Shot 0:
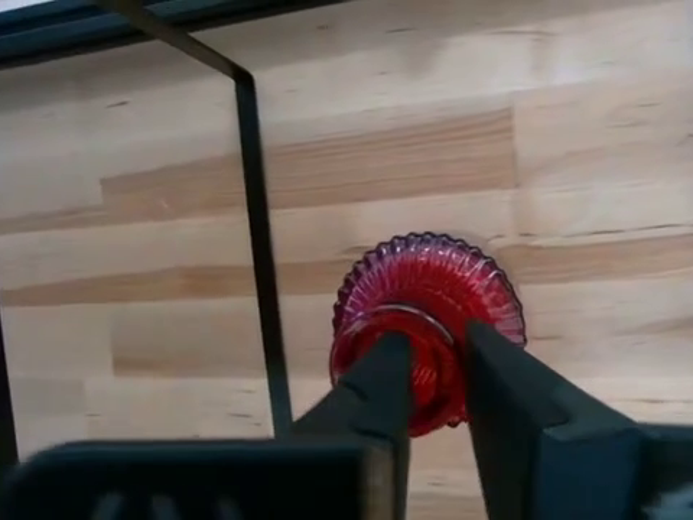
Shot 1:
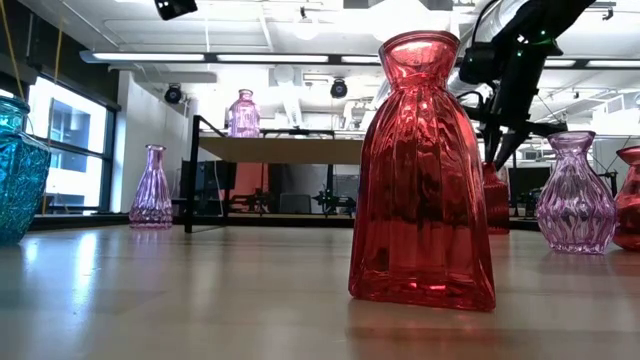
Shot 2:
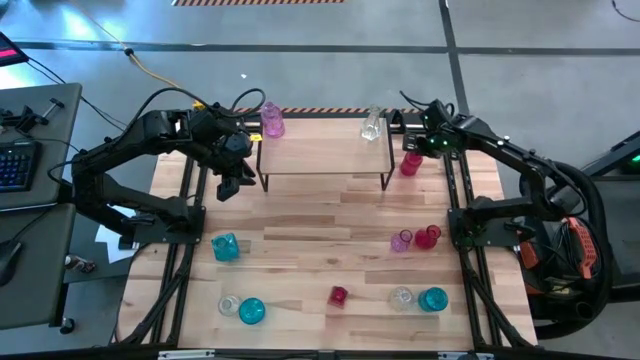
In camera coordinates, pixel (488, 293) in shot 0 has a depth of 118 millimeters.
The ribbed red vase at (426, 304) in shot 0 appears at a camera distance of 111 millimeters.
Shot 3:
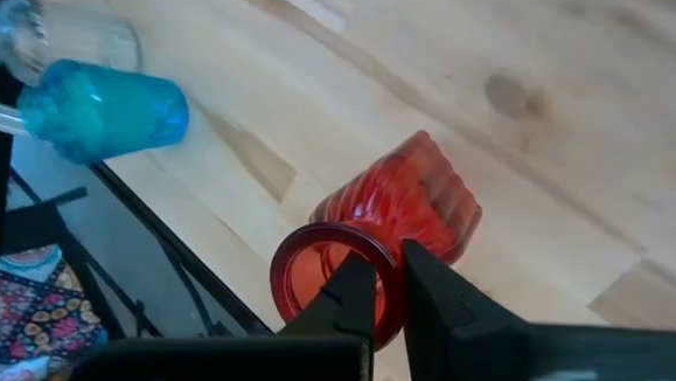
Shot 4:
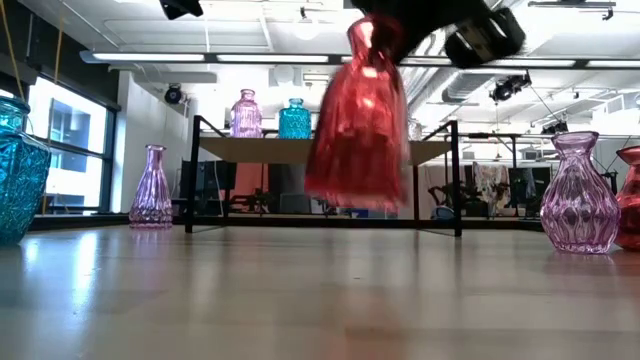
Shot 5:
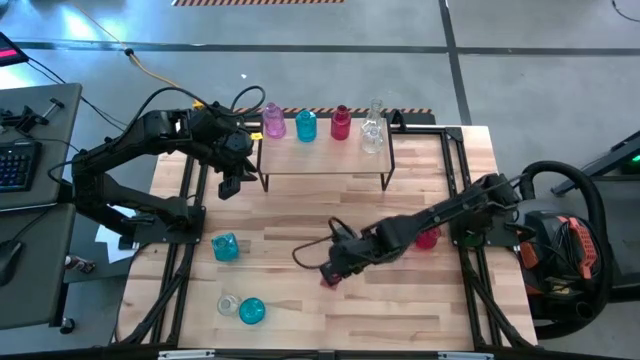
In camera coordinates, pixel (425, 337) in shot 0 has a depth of 98 millimeters.
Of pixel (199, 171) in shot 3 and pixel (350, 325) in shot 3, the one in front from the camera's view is pixel (350, 325) in shot 3.
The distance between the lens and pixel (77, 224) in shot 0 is 284 millimeters.
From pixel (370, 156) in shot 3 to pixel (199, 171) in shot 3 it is 161 millimeters.
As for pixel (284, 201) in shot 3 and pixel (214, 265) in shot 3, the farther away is pixel (214, 265) in shot 3.
